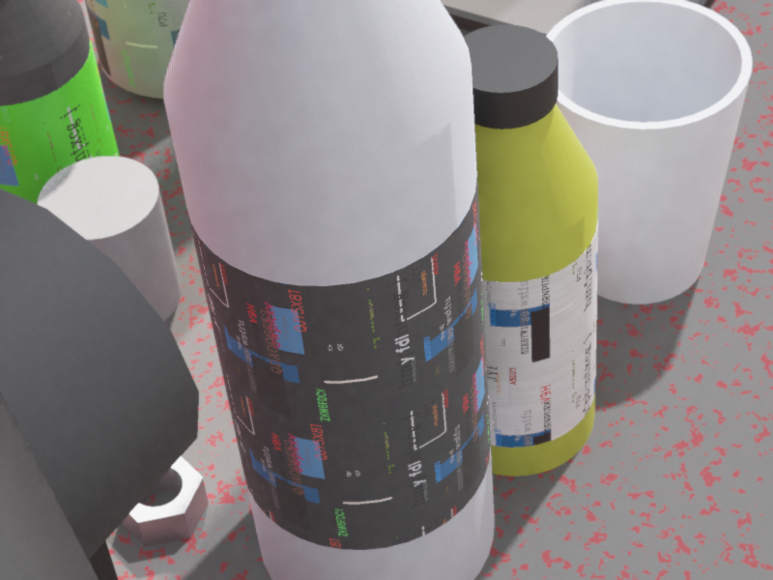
lens-to-nut at pixel 173,513 distance: 0.55 m.
the bottle at pixel 533,253 depth: 0.50 m.
nearer the camera, pixel 350,427 or the cup at pixel 654,159: Pixel 350,427.
